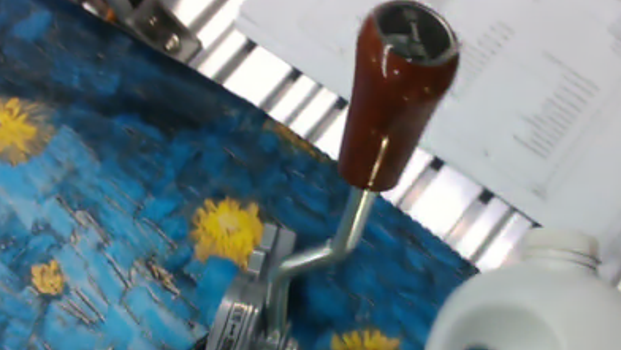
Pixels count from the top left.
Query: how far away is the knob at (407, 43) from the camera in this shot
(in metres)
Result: That's 0.260 m.
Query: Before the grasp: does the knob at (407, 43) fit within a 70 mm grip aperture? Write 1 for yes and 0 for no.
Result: 1
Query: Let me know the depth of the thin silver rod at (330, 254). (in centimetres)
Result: Close to 34.3 cm.
